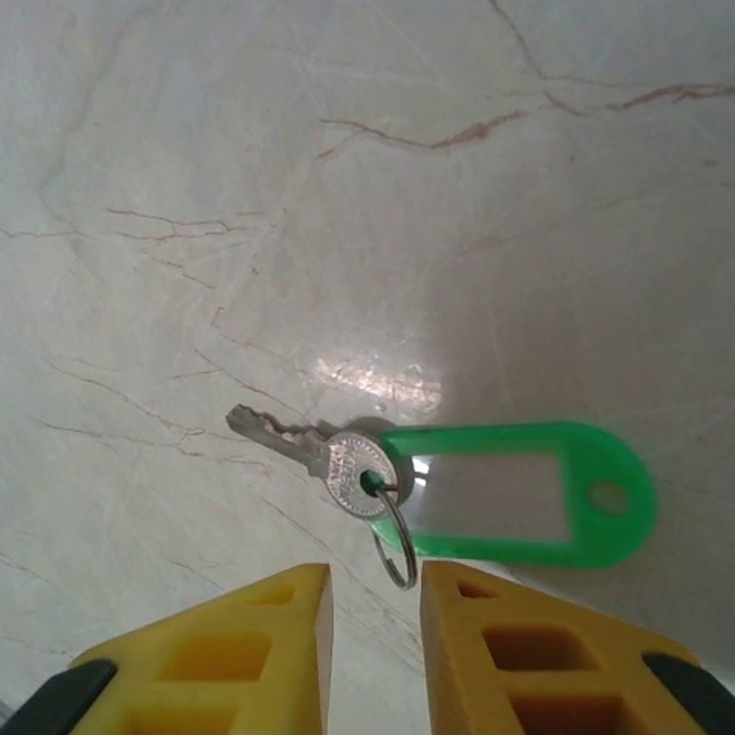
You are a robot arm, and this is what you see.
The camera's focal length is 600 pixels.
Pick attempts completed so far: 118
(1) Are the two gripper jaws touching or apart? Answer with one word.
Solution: Apart
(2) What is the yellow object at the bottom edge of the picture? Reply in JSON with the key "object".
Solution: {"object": "gripper"}
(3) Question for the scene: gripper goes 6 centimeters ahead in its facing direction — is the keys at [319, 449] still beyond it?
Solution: No.
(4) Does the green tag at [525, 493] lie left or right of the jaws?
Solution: Right.
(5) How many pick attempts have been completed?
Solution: 118 pick attempts have been completed so far.
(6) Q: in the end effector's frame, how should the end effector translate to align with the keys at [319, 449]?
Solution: 1.0 centimeters left / 1.2 centimeters up.
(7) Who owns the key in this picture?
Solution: I can't tell from the photo who owns the key.
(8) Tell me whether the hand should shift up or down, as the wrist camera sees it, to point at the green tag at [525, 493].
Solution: Up.
